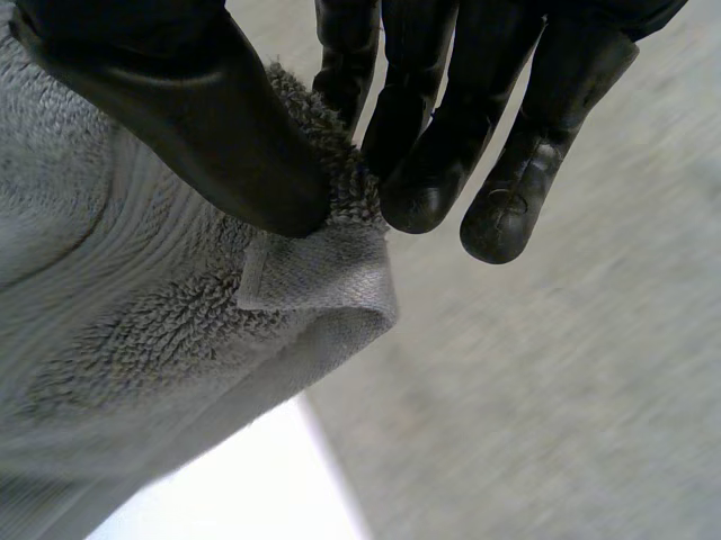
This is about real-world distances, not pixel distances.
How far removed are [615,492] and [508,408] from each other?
148 millimetres

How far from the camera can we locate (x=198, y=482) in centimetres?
41.8

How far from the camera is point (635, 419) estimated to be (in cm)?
50.3

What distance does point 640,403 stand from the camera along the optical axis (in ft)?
1.643

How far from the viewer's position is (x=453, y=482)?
57.7 cm

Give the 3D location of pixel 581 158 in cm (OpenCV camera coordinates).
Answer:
(26.0, -12.5, 50.9)

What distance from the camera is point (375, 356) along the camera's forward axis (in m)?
0.604

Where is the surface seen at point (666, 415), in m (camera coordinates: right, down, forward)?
(0.348, 0.168, 0.493)

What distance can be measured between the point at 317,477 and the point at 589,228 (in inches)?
18.08

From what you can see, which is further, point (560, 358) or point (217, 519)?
point (560, 358)

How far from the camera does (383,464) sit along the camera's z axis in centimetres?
60.8

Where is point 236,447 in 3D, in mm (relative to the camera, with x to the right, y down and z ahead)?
(-131, 197, 480)

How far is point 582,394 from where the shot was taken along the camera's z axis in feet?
1.708

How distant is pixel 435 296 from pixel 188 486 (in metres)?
0.347

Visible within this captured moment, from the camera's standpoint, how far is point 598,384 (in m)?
0.514

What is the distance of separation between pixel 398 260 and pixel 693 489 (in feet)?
1.380

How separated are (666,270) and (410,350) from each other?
0.308m

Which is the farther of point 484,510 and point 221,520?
point 484,510

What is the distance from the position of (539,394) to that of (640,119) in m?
0.336

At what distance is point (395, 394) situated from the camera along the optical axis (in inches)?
23.49

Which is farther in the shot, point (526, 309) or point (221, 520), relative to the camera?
point (526, 309)
